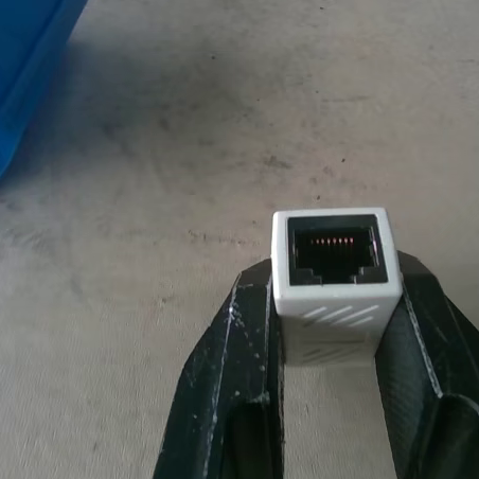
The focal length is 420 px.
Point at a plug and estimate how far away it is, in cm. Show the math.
Pixel: (339, 325)
Edge pixels: (272, 289), (400, 284)
Size in pixels = sqrt((400 - 272)^2 + (289 - 284)^2) = 128 px
Physical size ≈ 2.2 cm
Depth = focal length * physical size / size in pixels = 420 * 2.2 / 128 = 7.2 cm
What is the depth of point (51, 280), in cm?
11.5
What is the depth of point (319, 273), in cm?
8.4
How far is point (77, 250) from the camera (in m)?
0.121
